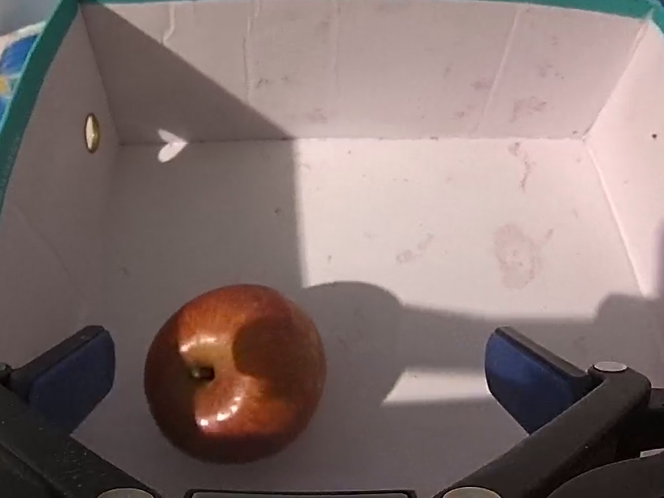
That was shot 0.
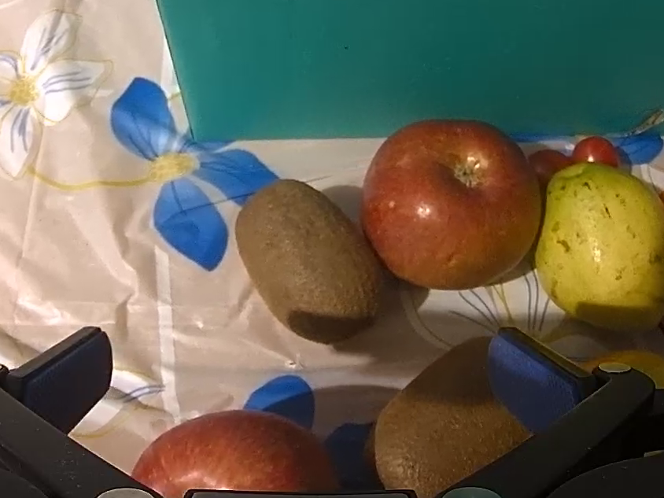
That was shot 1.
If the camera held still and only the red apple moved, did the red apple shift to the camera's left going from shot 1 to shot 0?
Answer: Yes.
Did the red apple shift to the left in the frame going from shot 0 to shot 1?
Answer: No.
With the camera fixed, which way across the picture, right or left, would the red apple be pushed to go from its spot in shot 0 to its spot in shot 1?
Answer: Right.
